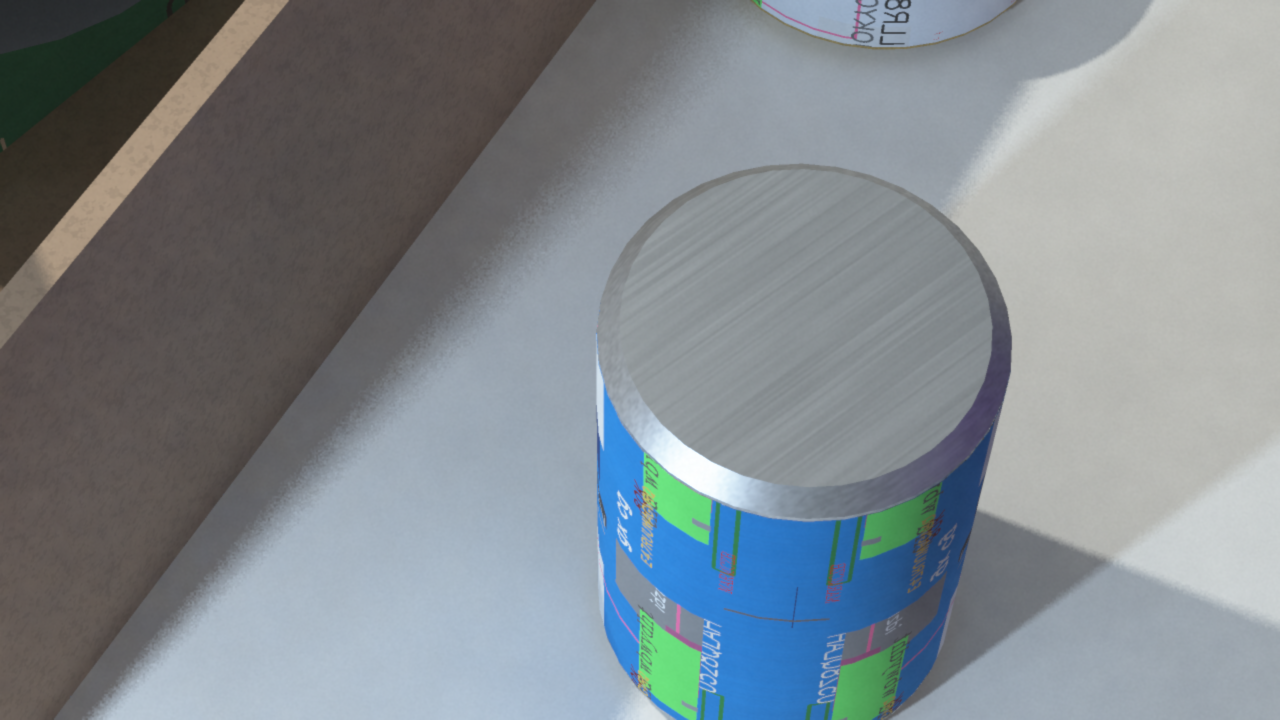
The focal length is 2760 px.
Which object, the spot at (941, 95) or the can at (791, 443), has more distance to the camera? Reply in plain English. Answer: I'd go with the spot at (941, 95).
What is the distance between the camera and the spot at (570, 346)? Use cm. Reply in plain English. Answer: Close to 61.3 centimetres.
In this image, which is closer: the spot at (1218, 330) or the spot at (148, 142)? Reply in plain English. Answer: I'd say the spot at (148, 142).
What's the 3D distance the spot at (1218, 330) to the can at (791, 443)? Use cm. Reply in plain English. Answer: roughly 17.7 centimetres
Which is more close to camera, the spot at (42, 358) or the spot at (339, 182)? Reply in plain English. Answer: The closer one is the spot at (42, 358).
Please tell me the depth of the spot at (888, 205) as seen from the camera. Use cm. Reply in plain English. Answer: Maybe 50.0 centimetres.
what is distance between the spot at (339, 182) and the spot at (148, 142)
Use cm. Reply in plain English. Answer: My estimate is 8.2 centimetres.
